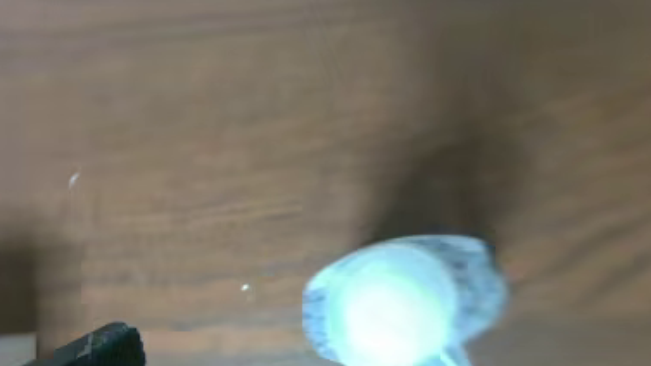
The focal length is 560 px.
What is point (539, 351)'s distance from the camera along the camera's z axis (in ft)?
0.960

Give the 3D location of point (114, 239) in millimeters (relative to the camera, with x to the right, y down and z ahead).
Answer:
(-122, 33, 351)

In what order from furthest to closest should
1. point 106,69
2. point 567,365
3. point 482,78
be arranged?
point 106,69
point 482,78
point 567,365

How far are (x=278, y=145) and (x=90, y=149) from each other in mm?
116

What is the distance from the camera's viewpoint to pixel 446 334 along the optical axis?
190 mm

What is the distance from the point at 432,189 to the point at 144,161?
0.568 ft

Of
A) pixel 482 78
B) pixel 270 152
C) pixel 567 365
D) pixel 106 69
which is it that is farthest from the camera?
pixel 106 69

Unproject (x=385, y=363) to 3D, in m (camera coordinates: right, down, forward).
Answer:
(0.021, 0.061, 0.190)

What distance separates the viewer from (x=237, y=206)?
13.31 inches

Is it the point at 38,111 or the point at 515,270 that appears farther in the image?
the point at 38,111

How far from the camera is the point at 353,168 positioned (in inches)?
12.86

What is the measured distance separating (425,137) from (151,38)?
18.2 centimetres

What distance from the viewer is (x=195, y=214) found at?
343mm

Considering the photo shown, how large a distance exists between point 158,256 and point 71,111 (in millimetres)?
107

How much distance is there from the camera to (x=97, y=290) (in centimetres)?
34.9

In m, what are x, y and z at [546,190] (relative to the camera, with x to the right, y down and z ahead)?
(0.125, 0.005, 0.302)

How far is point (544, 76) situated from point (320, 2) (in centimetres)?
14.3

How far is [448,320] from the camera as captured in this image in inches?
7.47

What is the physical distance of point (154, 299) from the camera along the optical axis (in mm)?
341

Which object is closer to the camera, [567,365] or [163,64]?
[567,365]

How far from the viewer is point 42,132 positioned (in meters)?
0.370

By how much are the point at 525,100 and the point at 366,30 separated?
10.4cm

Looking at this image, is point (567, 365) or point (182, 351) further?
point (182, 351)
